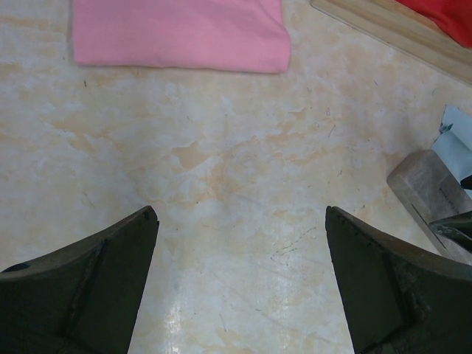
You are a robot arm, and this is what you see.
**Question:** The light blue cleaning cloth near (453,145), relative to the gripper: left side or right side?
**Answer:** Right, as far as I can tell.

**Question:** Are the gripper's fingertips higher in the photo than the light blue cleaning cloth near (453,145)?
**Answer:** No.

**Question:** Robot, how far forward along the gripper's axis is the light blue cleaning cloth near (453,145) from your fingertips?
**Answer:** That'd be 22.6 cm.

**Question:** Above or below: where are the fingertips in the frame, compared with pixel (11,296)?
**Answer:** The fingertips appear above pixel (11,296) in the frame.

